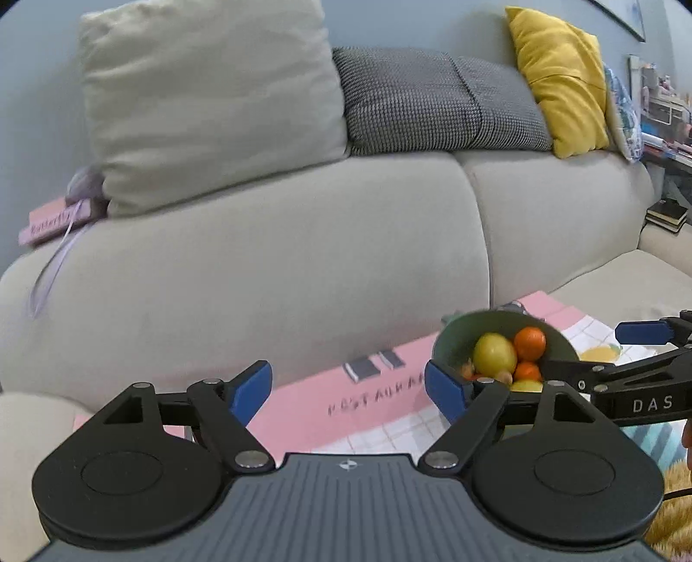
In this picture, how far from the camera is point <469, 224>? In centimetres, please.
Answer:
51.9
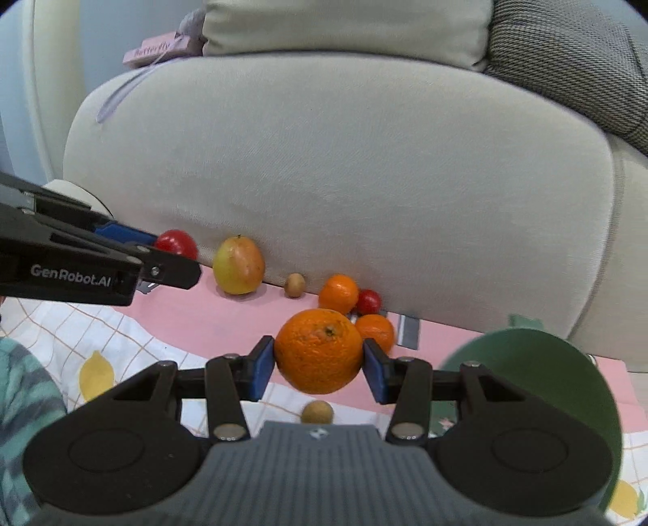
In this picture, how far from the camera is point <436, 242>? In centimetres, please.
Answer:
30.2
